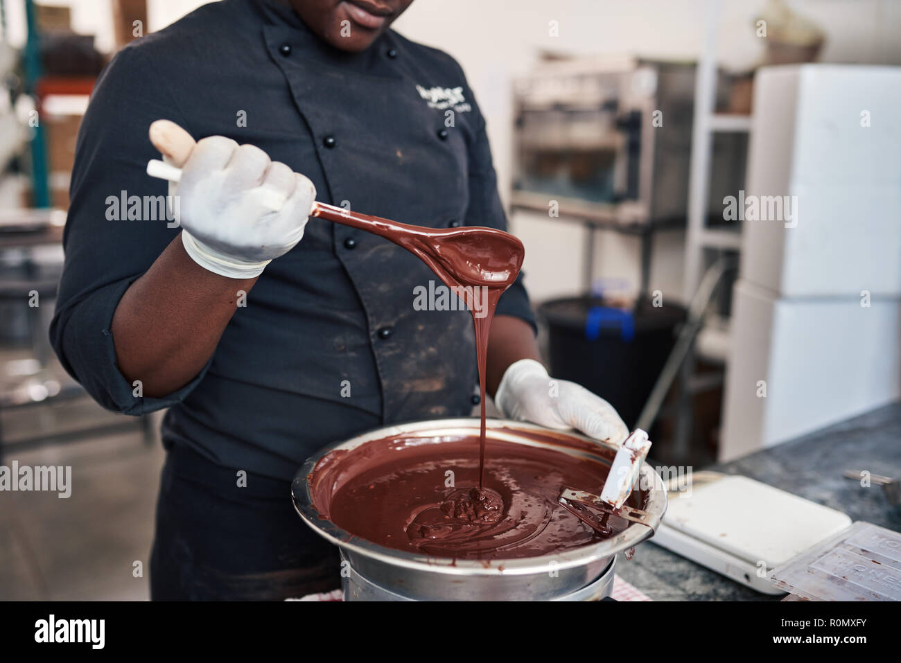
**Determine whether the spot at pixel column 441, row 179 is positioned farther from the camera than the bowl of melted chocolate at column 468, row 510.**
Yes.

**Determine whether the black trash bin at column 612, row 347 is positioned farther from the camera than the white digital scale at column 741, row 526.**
Yes.

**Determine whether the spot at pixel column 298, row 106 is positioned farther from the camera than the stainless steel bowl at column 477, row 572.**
Yes.

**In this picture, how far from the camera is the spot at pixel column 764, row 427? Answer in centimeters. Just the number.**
238.2

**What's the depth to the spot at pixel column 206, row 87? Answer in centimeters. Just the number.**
130.1

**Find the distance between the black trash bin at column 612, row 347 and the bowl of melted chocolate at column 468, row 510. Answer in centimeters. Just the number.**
169.1

